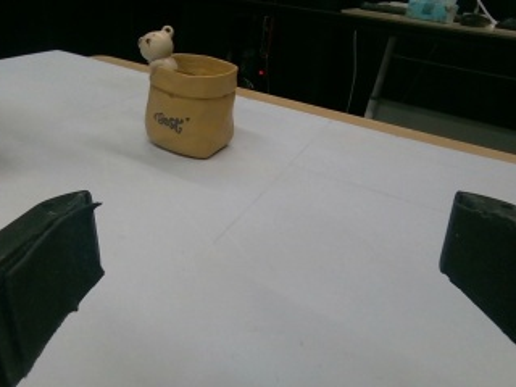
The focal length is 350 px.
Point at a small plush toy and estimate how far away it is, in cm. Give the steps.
Pixel: (155, 44)
Edge pixels: (155, 30), (159, 67)
Apparent size = sqrt((159 - 155)**2 + (67 - 30)**2) = 37 px
Actual size ~ 2.9 cm
Depth = focal length * actual size / apparent size = 350 * 2.9 / 37 = 27.4 cm
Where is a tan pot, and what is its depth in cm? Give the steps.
Pixel: (191, 95)
Edge pixels: (149, 102), (231, 108)
Apparent size = sqrt((231 - 149)**2 + (108 - 102)**2) = 82 px
Actual size ~ 7.3 cm
Depth = focal length * actual size / apparent size = 350 * 7.3 / 82 = 31.2 cm
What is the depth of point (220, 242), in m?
0.23
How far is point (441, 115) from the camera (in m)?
1.52
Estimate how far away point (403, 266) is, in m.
0.22
